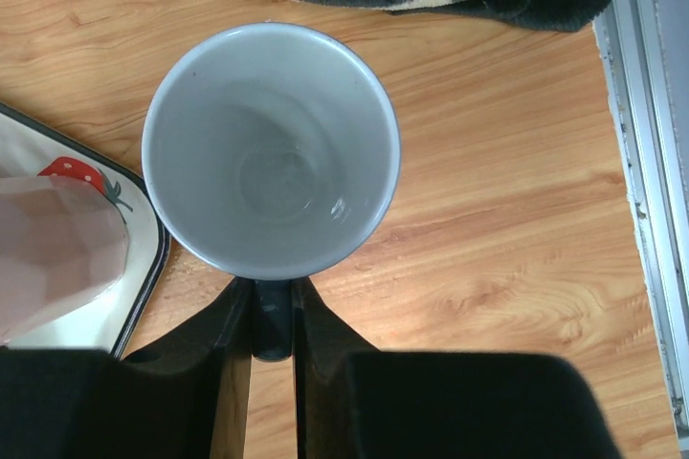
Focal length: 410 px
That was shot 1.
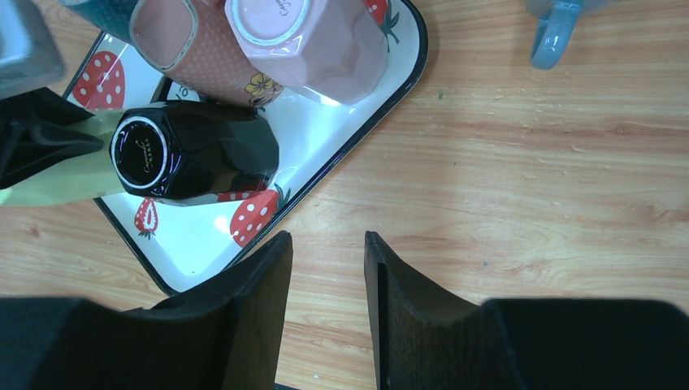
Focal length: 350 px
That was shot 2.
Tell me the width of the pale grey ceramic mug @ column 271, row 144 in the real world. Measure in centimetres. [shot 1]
I'd estimate 6.4 cm.
